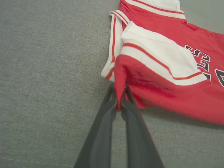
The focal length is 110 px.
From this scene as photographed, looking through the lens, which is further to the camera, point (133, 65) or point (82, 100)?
point (82, 100)

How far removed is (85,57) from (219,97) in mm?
220

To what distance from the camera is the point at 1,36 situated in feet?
0.444

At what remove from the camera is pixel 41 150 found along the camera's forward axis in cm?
11.0

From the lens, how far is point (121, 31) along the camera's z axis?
0.603 feet

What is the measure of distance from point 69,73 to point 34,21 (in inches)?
3.75

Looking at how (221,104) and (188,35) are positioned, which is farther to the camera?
(188,35)

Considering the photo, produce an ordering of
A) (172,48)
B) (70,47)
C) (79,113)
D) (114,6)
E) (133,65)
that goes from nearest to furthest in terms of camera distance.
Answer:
(133,65), (79,113), (70,47), (172,48), (114,6)

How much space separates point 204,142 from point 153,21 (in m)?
0.228

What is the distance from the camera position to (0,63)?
0.407 feet

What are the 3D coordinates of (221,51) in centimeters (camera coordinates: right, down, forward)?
(26.6, -7.8, 25.5)

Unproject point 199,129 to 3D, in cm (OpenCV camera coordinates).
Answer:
(12.9, 6.8, 16.1)

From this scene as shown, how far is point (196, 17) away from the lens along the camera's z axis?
334 millimetres

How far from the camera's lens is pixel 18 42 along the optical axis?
0.137m

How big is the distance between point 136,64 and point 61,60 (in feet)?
0.310

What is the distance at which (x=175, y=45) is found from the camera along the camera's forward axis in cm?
17.8

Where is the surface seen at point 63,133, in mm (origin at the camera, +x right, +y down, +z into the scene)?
(-50, 52, 120)

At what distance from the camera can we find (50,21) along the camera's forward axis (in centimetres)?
16.1

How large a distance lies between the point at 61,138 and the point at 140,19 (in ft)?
0.750

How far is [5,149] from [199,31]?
40.2cm

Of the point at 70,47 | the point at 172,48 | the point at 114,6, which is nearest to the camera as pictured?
the point at 70,47

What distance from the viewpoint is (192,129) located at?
158mm

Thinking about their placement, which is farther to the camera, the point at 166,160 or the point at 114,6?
the point at 114,6
